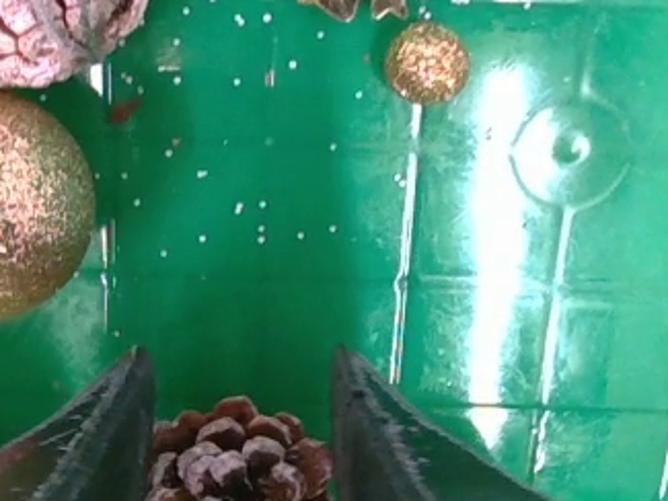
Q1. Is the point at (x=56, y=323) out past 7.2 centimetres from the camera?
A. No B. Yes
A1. B.

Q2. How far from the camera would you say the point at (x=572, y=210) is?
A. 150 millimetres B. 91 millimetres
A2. A.

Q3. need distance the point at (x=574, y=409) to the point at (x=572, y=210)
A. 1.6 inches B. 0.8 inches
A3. A.

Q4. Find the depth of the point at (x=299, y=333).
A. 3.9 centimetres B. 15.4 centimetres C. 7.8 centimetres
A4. B.

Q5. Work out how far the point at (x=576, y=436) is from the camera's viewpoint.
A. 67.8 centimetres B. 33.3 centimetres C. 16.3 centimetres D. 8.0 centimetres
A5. C.

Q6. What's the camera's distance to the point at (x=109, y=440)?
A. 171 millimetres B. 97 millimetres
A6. B.

